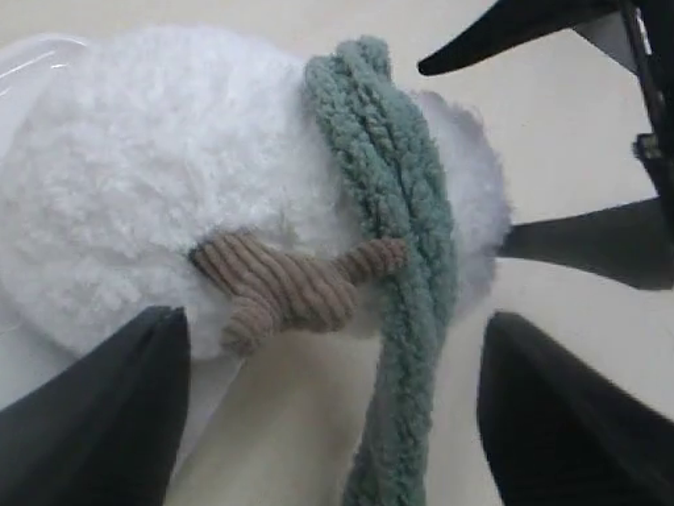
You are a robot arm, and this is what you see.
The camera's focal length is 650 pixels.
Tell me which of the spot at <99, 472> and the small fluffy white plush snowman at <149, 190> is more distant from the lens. the small fluffy white plush snowman at <149, 190>
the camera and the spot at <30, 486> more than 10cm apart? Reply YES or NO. NO
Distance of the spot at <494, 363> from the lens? 11.4cm
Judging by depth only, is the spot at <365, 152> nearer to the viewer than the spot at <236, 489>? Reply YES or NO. YES
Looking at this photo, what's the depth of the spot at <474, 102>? 59.2cm
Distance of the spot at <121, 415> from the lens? 8.8cm
